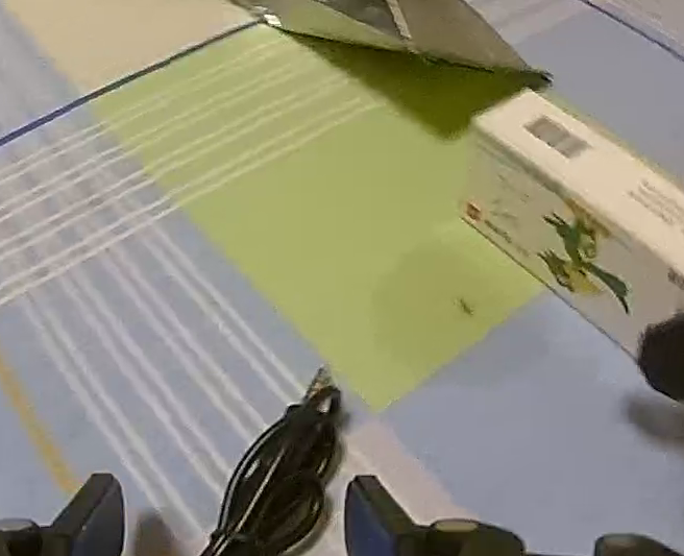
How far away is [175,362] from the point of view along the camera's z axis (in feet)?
0.69

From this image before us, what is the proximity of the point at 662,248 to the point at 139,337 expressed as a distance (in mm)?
145

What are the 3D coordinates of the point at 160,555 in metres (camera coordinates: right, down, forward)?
(-0.042, 0.066, 0.173)

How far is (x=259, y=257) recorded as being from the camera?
236 millimetres

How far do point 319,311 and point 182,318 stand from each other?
0.129ft

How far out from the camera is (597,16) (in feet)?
1.10

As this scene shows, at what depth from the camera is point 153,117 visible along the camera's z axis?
0.916 feet

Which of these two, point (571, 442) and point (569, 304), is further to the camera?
point (569, 304)

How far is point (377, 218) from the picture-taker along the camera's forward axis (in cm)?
24.7

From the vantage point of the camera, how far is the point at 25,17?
32.4cm

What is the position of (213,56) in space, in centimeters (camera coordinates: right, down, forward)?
(-5.1, -9.0, 30.3)

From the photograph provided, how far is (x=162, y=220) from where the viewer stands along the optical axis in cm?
24.6

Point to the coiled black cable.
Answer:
(253,527)

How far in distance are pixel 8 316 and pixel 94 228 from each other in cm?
4.2

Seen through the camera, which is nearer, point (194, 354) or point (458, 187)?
point (194, 354)

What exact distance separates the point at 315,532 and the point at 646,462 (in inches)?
3.53

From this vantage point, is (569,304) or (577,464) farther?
(569,304)

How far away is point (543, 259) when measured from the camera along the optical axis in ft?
0.74
